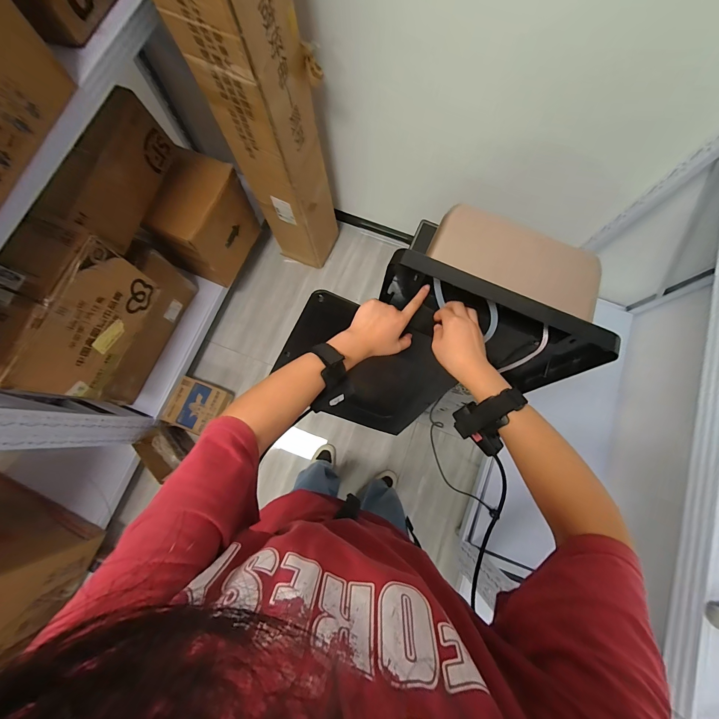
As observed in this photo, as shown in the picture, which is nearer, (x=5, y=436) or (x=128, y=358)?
(x=5, y=436)

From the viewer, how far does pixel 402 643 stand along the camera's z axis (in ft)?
0.75

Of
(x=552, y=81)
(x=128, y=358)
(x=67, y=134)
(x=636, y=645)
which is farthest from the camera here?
(x=128, y=358)

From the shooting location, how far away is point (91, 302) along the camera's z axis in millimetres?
859

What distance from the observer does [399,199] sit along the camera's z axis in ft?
4.92

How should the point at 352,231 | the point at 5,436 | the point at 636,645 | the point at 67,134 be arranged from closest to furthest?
the point at 636,645
the point at 67,134
the point at 5,436
the point at 352,231

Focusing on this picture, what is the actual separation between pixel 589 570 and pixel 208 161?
1424 mm

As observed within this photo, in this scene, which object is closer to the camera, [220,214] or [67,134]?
[67,134]

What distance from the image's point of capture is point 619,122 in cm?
105.3

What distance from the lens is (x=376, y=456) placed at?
1.41 m

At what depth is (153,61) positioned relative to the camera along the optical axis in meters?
1.19

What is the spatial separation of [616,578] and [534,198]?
1.40 meters

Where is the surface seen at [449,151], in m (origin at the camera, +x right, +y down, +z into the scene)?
(0.363, -0.842, 1.315)

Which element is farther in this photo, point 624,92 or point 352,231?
point 352,231

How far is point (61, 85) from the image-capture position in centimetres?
62.1

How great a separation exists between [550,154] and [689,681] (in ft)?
4.70

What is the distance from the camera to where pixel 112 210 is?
3.292 ft

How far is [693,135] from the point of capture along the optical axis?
96.5 cm

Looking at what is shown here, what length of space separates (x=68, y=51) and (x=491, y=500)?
1.70 m

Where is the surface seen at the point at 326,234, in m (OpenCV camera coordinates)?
(-0.154, -0.584, 1.517)

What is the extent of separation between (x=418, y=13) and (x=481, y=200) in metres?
0.64

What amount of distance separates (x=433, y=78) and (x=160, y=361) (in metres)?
1.51

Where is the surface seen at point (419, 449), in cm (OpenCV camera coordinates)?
(26.2, 39.4, 143.1)
